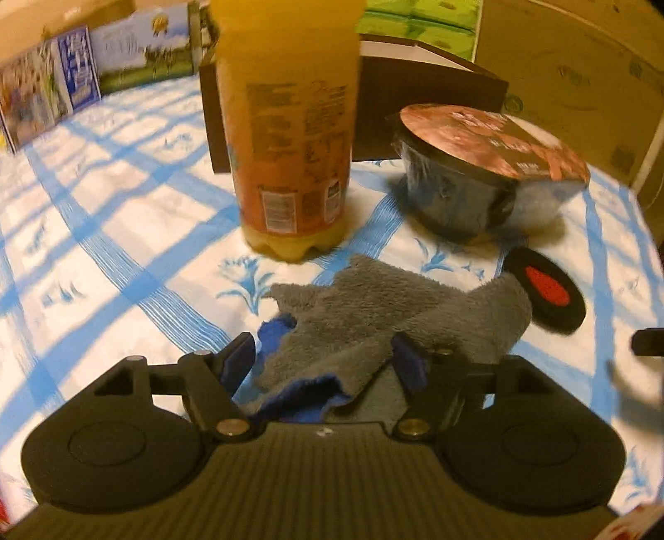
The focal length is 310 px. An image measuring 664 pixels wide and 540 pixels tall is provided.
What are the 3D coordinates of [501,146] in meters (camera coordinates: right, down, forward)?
(0.135, -0.088, 0.196)

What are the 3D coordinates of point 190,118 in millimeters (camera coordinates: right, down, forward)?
(-206, -223, 409)

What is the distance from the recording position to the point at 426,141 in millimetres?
189

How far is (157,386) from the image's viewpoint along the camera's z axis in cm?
8.4

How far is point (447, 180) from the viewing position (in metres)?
0.198

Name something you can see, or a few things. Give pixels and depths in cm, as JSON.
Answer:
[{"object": "orange juice bottle", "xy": [290, 137], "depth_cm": 15.8}, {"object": "blue-checked tablecloth", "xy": [124, 216], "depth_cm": 25.1}, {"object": "grey fleecy cloth", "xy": [373, 315], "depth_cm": 15.0}, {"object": "dark brown box", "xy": [419, 83], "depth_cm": 26.3}]

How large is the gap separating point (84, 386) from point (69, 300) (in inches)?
3.15

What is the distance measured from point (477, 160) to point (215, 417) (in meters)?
0.197

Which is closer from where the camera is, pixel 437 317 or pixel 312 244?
pixel 437 317

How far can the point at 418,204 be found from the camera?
9.74 inches

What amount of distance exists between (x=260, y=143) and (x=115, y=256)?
16.3cm

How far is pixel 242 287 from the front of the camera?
20.8 centimetres

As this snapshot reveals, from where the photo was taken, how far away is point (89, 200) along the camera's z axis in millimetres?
268

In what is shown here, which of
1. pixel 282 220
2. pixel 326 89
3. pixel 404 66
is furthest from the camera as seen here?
pixel 404 66

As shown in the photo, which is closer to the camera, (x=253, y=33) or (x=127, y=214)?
(x=253, y=33)

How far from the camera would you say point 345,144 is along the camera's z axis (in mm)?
182

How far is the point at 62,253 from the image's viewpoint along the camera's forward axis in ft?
0.705

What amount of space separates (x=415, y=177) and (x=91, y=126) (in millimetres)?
594
